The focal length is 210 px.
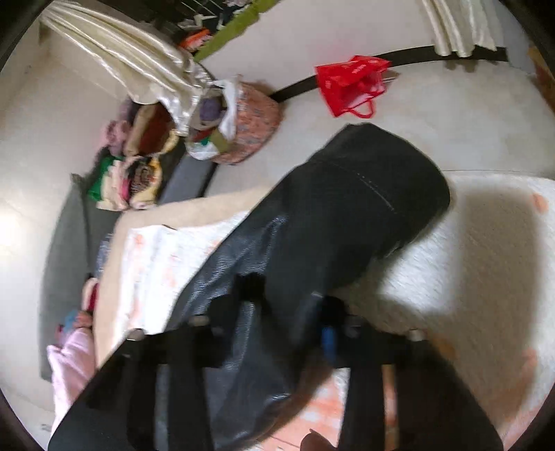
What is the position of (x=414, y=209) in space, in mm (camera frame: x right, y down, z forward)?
(67, -9, 87)

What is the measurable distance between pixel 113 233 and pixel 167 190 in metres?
0.70

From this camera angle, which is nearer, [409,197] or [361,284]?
[409,197]

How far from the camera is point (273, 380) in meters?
0.08

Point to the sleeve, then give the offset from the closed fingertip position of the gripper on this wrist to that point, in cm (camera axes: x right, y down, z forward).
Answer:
(347, 215), offset (3.0, -4.2, -3.9)

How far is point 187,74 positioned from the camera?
1098 mm

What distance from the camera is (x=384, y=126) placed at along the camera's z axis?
0.68m

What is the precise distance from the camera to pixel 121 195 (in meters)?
1.14

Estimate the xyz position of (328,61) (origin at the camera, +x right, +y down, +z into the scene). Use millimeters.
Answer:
(297, -943, 905)

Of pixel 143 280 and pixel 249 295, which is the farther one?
pixel 143 280

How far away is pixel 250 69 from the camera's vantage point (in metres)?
1.11

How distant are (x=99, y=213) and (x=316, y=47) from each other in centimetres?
200.5

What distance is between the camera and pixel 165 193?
1235 millimetres

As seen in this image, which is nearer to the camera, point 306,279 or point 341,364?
point 341,364

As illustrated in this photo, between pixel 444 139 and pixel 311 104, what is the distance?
0.81 meters

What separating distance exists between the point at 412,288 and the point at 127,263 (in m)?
0.60

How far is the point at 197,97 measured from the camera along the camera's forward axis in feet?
3.92

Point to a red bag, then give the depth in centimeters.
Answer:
(353, 83), 75.5 centimeters

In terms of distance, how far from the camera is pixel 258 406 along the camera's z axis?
3.14 inches
